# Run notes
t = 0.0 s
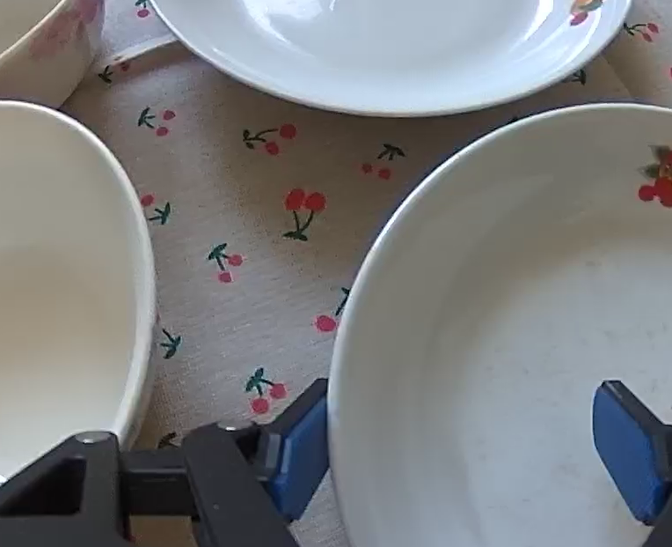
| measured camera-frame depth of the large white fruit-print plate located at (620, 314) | 17.0 cm. |
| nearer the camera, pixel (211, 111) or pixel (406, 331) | Pixel (406, 331). |
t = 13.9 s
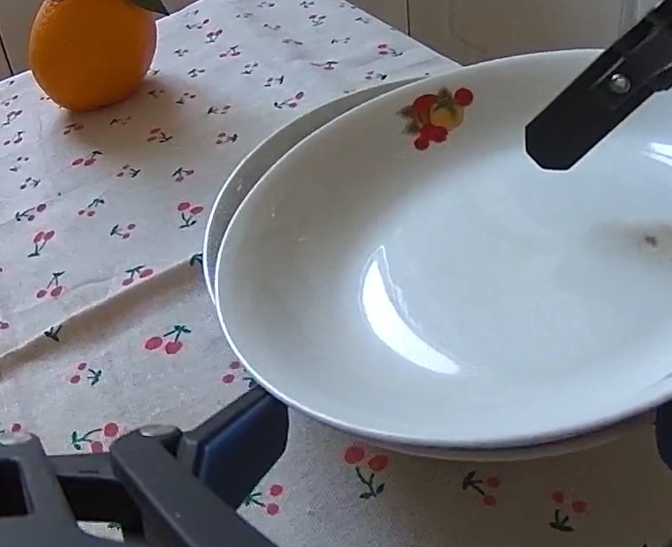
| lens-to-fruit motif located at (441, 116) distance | 23.0 cm. |
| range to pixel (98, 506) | 9.2 cm. |
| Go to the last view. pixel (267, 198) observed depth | 20.3 cm. |
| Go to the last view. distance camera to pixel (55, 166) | 33.9 cm. |
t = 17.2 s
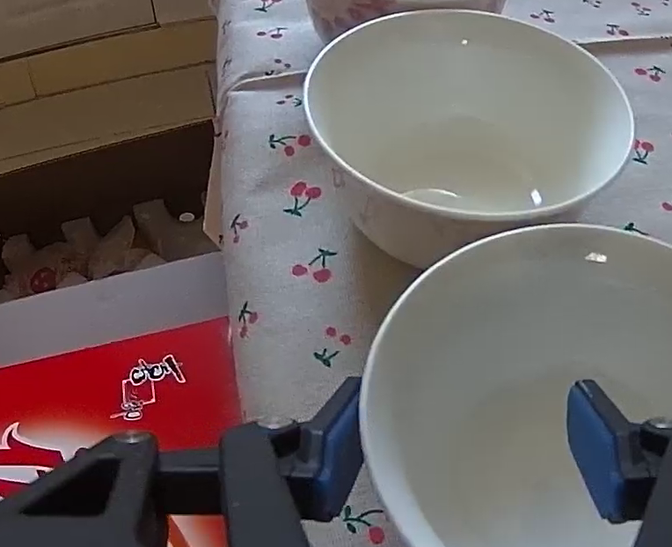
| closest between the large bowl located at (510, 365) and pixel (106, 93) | The large bowl located at (510, 365). |
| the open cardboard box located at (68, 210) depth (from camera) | 70.8 cm. |
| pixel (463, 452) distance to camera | 16.3 cm. |
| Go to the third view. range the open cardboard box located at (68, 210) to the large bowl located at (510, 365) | 65.0 cm. |
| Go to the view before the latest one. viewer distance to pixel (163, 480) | 8.8 cm. |
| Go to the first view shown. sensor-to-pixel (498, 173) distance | 16.3 cm. |
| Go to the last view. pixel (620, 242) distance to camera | 16.7 cm. |
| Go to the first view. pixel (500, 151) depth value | 16.0 cm. |
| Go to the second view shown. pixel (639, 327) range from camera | 15.1 cm. |
